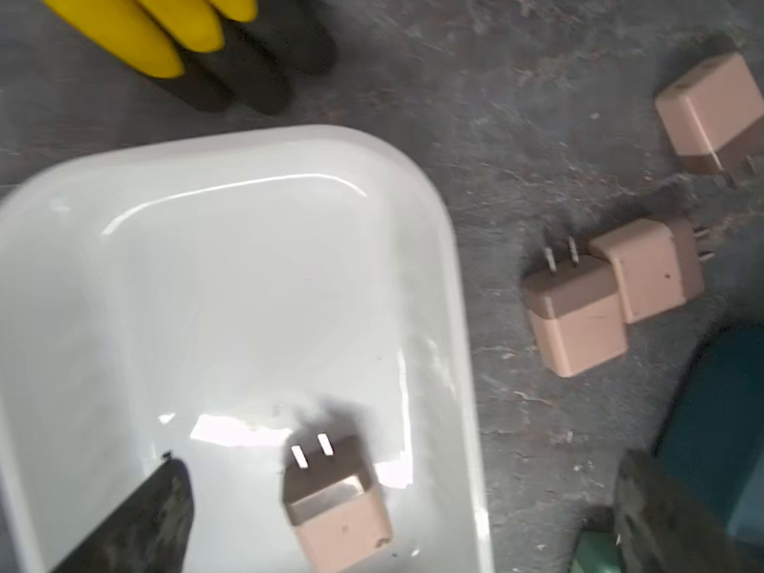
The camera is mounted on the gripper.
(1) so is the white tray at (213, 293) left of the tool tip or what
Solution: yes
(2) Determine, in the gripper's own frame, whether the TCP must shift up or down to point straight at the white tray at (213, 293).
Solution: down
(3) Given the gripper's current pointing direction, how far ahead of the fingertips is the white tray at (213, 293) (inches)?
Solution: 5.2 in
